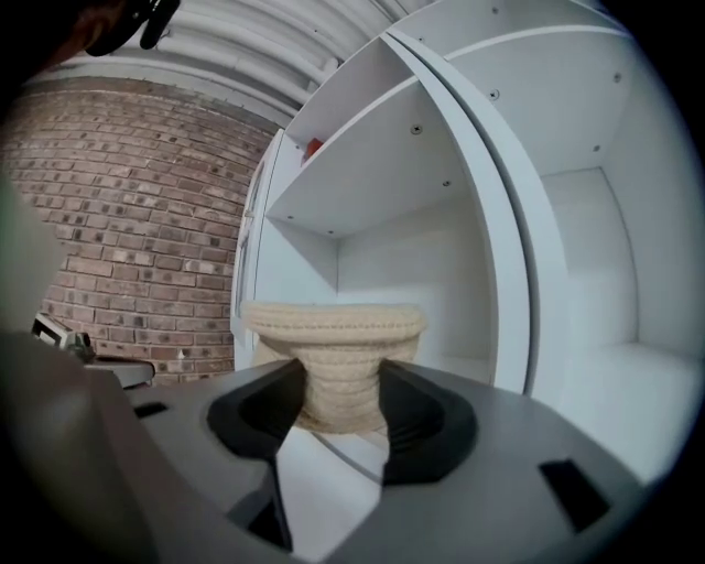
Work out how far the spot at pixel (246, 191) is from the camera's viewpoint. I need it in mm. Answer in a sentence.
Looking through the camera, the spot at pixel (246, 191) is about 708 millimeters away.
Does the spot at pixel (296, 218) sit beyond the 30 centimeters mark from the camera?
Yes.
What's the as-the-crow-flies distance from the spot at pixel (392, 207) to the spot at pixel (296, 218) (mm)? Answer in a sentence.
Measured point to point, the spot at pixel (392, 207) and the spot at pixel (296, 218) are 228 millimeters apart.
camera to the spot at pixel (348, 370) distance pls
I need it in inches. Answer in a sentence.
Along the camera's viewing axis, the spot at pixel (348, 370) is 3.2 inches out.
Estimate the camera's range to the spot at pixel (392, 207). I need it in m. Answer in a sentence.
Seen from the camera, the spot at pixel (392, 207) lies at a depth of 0.338 meters.
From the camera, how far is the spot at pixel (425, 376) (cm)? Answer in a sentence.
The spot at pixel (425, 376) lies at roughly 6.1 centimeters from the camera.
